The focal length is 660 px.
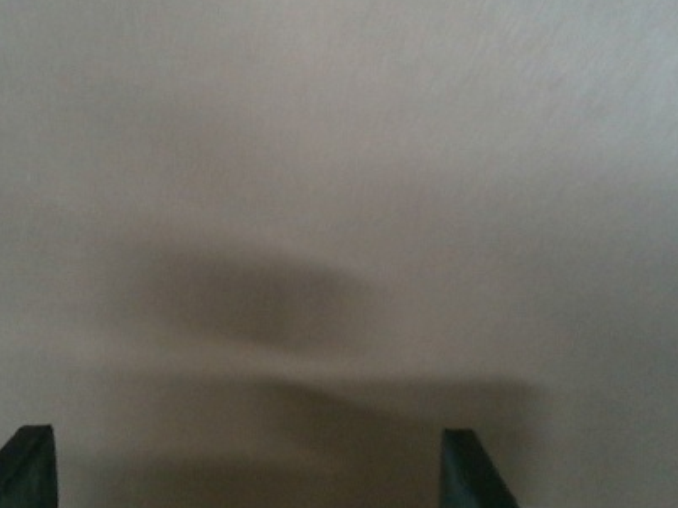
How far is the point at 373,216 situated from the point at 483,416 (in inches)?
3.23

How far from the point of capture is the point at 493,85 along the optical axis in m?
0.193

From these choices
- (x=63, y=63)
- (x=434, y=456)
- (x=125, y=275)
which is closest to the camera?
(x=63, y=63)

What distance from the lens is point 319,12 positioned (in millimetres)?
183

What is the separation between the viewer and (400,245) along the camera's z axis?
0.209 meters

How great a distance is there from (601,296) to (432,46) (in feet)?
0.321

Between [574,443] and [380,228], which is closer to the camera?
[380,228]

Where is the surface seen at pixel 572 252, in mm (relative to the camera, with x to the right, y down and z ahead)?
(73, -1, 213)

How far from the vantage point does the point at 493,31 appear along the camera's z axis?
0.616ft

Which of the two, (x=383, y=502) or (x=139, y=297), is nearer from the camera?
(x=139, y=297)

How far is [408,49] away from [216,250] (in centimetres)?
8.5

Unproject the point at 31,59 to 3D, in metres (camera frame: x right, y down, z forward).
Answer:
(-0.091, -0.057, 0.183)

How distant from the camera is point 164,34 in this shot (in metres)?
0.183

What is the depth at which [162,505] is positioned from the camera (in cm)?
23.8

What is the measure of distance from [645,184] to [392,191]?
0.077m

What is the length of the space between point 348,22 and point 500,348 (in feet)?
0.382

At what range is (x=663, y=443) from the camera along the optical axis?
0.787 ft

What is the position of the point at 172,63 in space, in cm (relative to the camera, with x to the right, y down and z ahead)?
(-4.9, -5.6, 18.6)

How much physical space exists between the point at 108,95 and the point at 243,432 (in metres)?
0.122

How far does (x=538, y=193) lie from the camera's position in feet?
0.673

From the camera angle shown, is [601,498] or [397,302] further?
[601,498]

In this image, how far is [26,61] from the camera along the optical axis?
0.601ft

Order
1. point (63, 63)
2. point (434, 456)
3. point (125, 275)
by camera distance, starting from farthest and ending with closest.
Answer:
1. point (434, 456)
2. point (125, 275)
3. point (63, 63)
